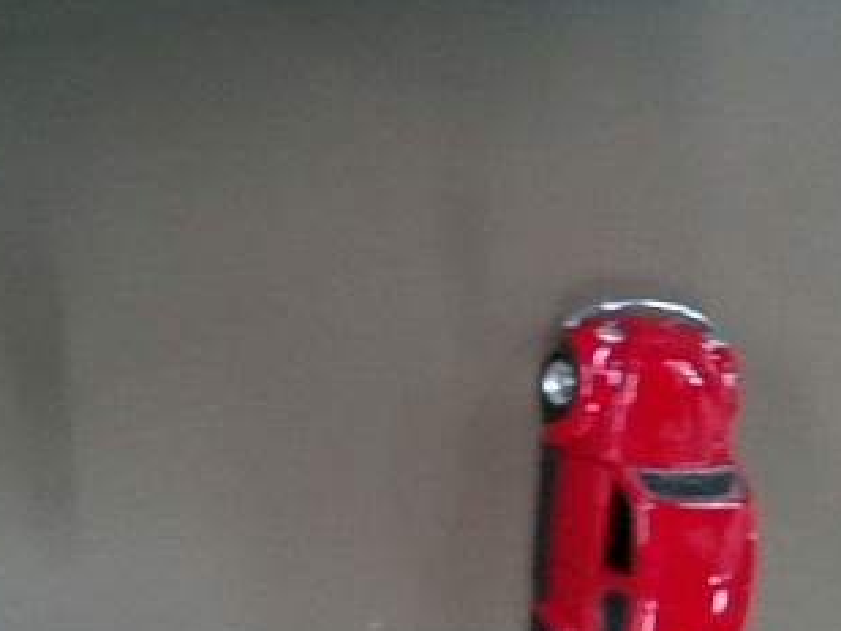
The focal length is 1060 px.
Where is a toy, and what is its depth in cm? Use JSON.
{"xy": [643, 580], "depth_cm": 21.2}
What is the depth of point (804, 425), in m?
0.252
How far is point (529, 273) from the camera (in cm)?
22.8
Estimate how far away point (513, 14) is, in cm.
22.2
